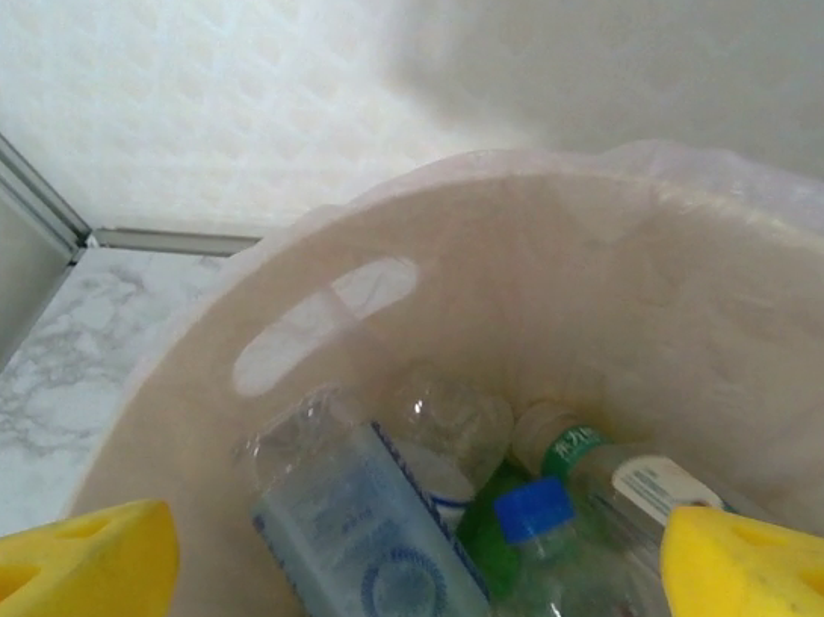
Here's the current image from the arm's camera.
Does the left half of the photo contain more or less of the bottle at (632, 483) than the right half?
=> less
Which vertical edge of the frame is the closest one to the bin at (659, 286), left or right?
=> right
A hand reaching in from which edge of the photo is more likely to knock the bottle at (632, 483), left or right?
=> right
